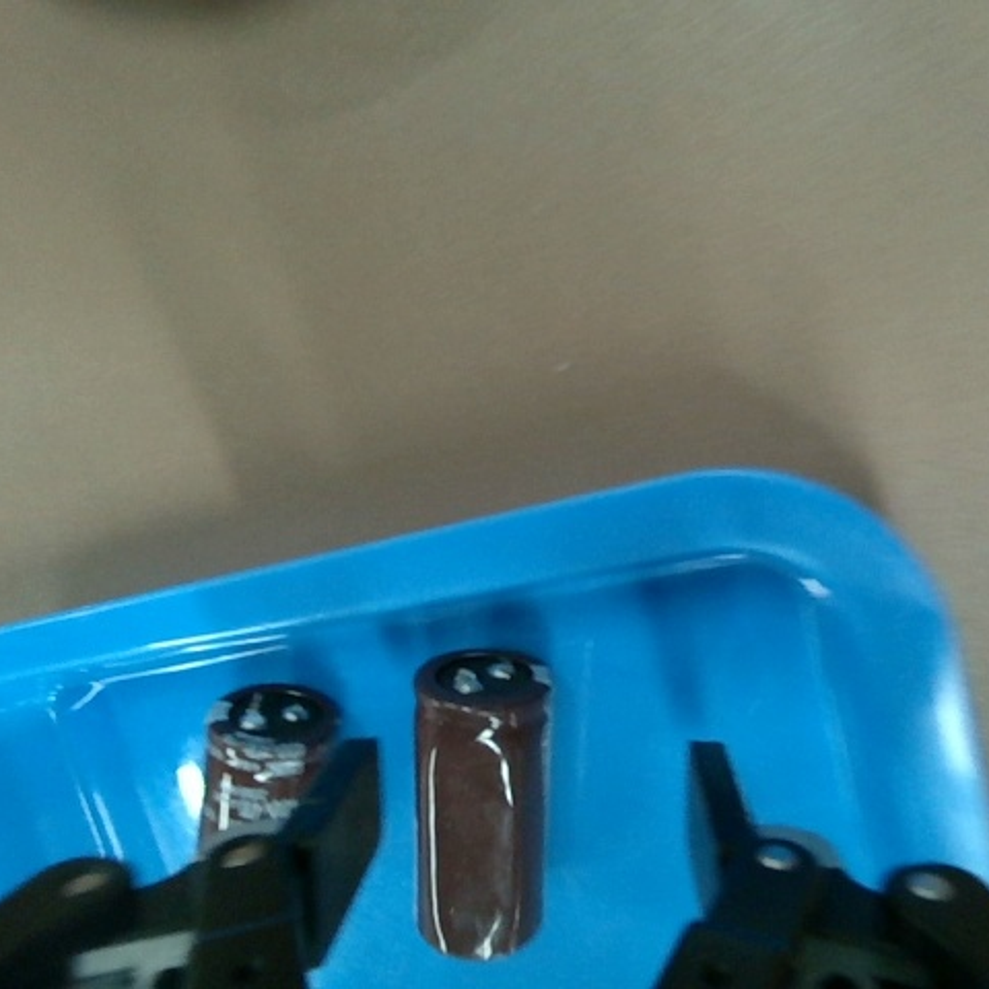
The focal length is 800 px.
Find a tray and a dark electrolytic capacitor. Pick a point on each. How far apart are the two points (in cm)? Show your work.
Tray: pixel (736, 608), depth ≈ 16.6 cm
Dark electrolytic capacitor: pixel (481, 711), depth ≈ 15.5 cm
Difference in the image plane ≈ 5.5 cm
Depth difference = 16.6 - 15.5 = 1.1 cm
Straight-line distance = sqrt(difference in the image plane^2 + depth difference^2) = sqrt(5.5^2 + 1.1^2) = 5.6 cm
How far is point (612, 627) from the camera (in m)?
0.17
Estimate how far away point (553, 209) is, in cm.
16.3
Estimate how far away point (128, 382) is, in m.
0.20
